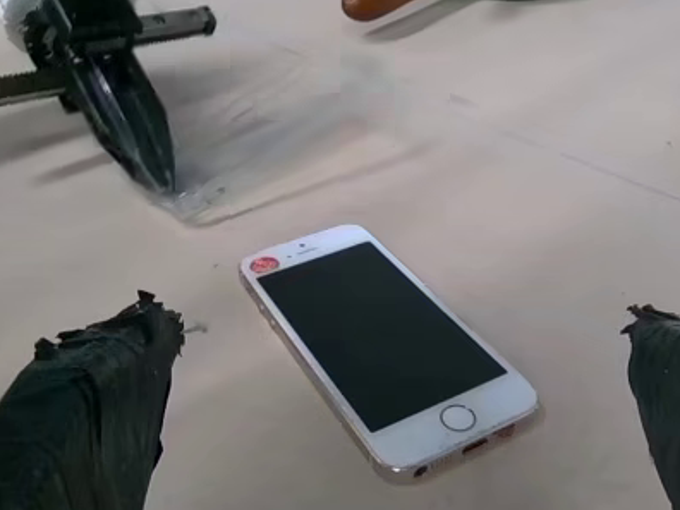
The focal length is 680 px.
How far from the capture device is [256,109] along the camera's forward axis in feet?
1.239

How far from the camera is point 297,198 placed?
0.983 feet

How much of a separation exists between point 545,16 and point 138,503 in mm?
489

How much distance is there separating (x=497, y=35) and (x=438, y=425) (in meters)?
0.351

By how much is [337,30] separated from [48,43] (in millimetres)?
236

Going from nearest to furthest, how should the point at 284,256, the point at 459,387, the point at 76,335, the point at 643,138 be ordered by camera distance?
the point at 76,335
the point at 459,387
the point at 284,256
the point at 643,138

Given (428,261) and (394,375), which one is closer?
(394,375)

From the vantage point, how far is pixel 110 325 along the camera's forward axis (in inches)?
3.52

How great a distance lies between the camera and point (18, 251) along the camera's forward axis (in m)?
0.275

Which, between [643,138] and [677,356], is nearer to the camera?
[677,356]

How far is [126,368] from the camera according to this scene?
7.9 cm

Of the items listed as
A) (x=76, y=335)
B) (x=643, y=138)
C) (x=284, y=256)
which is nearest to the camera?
(x=76, y=335)

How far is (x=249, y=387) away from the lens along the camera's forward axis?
0.211m

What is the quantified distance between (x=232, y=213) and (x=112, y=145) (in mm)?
64

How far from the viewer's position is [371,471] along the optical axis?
18.3 cm

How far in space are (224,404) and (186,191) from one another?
5.09 inches

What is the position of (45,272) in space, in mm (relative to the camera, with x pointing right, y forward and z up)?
(-115, 262, -7)

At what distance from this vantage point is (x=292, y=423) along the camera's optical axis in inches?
7.81

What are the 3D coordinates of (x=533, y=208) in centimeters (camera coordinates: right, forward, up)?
(8.2, 28.7, 1.9)

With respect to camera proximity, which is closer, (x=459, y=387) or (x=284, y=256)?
(x=459, y=387)

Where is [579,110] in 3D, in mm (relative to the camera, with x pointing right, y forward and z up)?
(127, 362, 76)

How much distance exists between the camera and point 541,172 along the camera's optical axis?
31.2 cm
